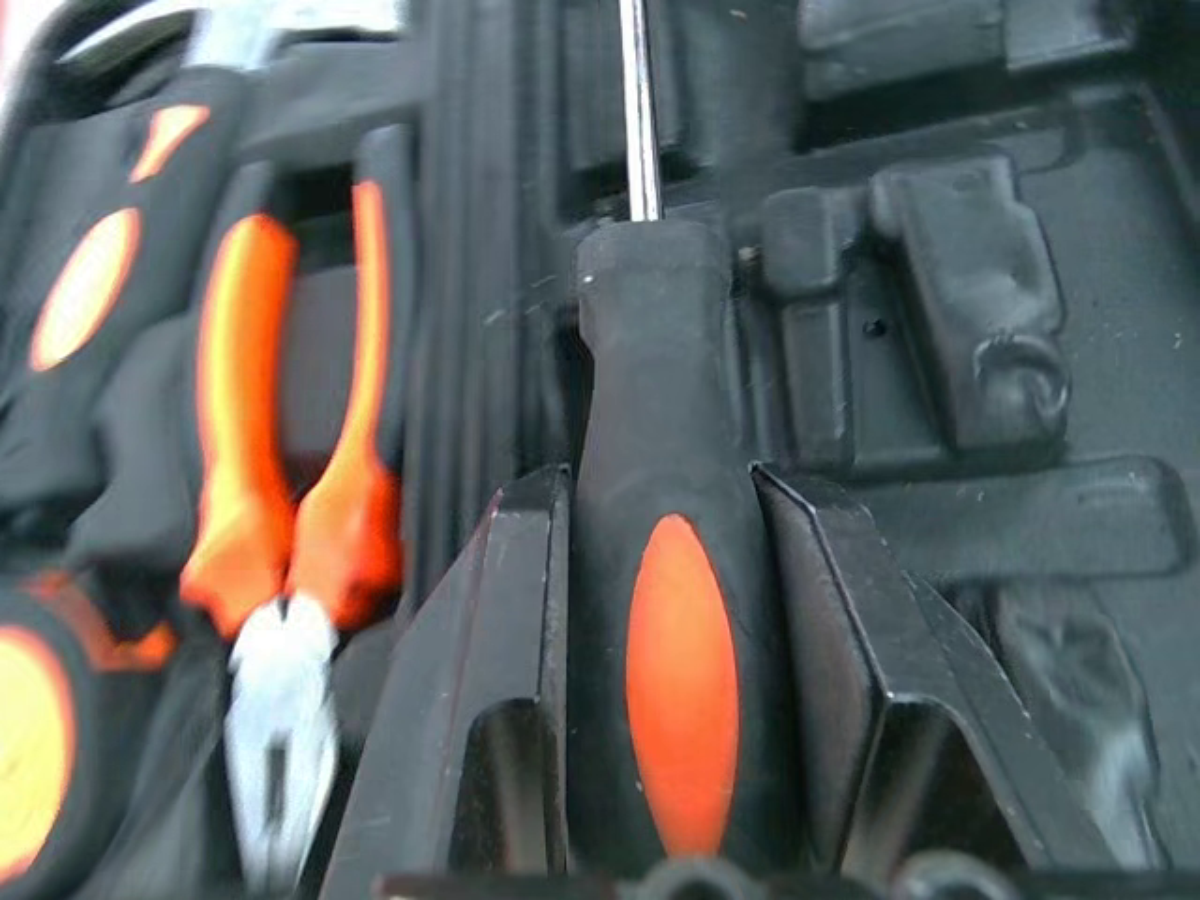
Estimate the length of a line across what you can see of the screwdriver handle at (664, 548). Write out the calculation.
Physical size: about 2.0 cm
Edges: (574, 548), (767, 548)
Size in the image = 767 - 574 = 193 px
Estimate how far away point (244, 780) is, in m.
0.104
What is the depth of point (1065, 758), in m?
0.084
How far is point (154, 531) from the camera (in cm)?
12.3
